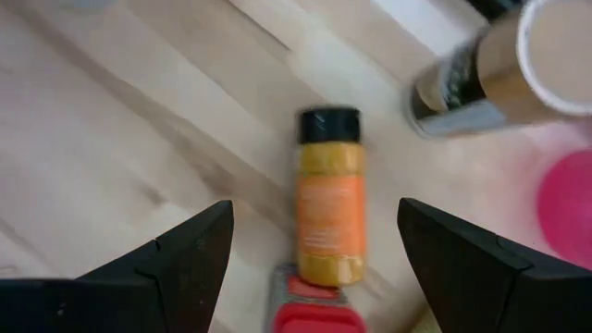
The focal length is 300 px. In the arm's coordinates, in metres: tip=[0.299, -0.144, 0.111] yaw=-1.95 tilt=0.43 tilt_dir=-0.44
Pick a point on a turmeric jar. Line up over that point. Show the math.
Turmeric jar: pixel (329, 195)
Spot straight below the gripper: (307, 202)
Error right in the image ≈ 0.013 m
Error up in the image ≈ 0.004 m
Image right, in the arm's axes = (cos(yaw), sin(yaw)) = (cos(-1.95), sin(-1.95)) = (-0.370, -0.929)
Image up, in the arm's axes = (-sin(yaw), cos(yaw)) = (0.929, -0.370)
Move = error right × image right + error up × image up = 0.013 × (-0.370, -0.929) + 0.004 × (0.929, -0.370) = (-0.001, -0.014) m
Target = tip + move = (0.299, -0.144) + (-0.001, -0.014) = (0.298, -0.158) m
Length of the move = √((-0.001)² + (-0.014)²) = 0.014 m
Lined up before the move (within 0.02 m)? 0.014 < 0.02, so yes
